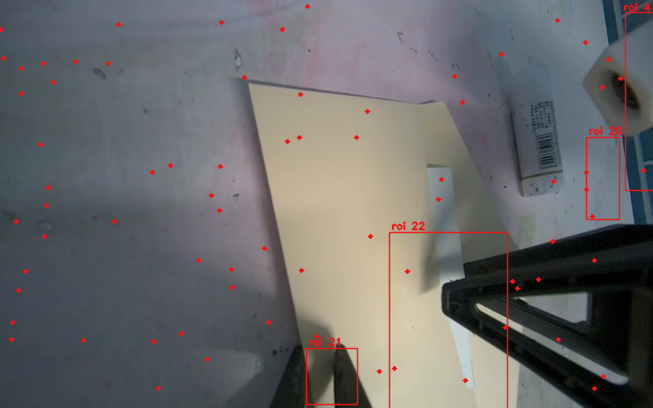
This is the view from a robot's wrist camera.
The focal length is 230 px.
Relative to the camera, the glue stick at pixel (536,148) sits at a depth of 184 mm.
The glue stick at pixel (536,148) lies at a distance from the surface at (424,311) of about 165 mm.
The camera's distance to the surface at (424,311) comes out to 128 mm.
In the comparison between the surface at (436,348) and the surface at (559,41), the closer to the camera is the surface at (436,348).
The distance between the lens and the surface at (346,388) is 69 mm.
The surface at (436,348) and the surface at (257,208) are 123 mm apart.
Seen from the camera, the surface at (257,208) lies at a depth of 95 mm.
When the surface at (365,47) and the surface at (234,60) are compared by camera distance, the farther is the surface at (365,47).
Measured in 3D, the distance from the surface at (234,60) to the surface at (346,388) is 121 mm.
